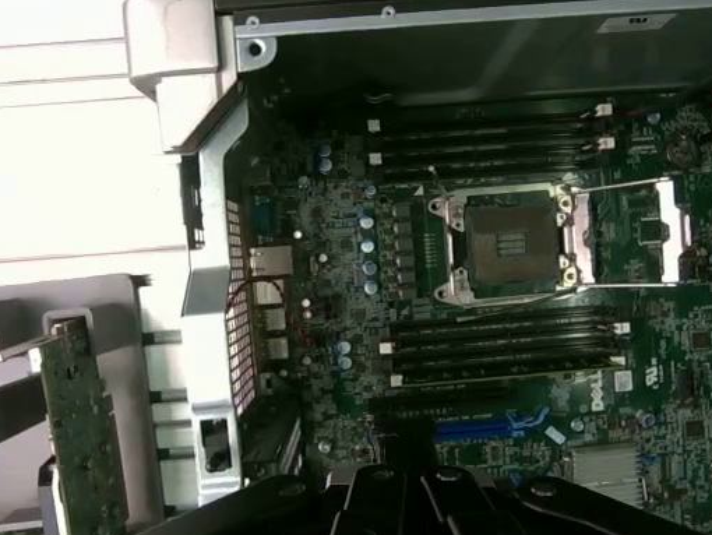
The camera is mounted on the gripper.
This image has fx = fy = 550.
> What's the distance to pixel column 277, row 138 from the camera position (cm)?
34.9
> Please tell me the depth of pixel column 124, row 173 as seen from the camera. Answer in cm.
37.1
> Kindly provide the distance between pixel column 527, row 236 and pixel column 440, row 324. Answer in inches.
3.1
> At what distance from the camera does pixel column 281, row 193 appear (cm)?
35.0
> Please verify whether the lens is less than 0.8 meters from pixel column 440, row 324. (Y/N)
Y
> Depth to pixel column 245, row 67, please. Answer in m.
0.204
